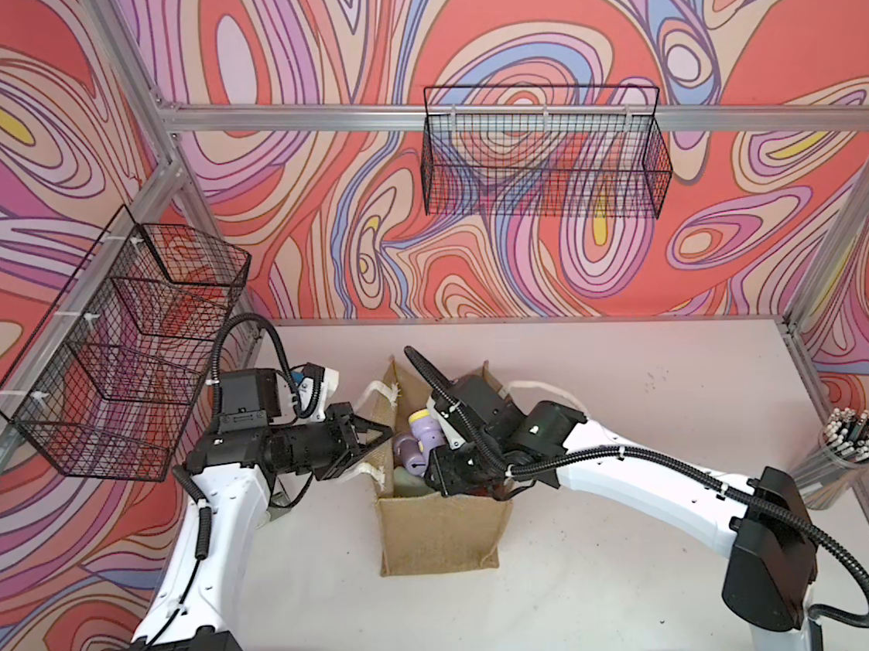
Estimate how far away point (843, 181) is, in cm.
101.8
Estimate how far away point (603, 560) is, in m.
0.897
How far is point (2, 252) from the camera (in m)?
0.641
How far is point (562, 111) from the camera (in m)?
0.898
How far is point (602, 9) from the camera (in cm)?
81.8
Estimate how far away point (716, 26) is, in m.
0.835
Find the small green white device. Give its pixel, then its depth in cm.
(275, 512), 92.8 cm
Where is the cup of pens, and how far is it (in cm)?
(850, 444), 82.3 cm
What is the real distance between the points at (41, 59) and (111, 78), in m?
0.132
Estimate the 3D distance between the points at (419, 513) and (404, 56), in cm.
67.8
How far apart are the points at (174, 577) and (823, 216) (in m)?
1.164
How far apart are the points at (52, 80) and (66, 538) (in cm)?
58.4
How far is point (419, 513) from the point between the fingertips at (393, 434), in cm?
12.1
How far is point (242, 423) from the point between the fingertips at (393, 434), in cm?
21.1
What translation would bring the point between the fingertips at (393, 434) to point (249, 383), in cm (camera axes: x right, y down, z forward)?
-13.2, -7.2, -15.3
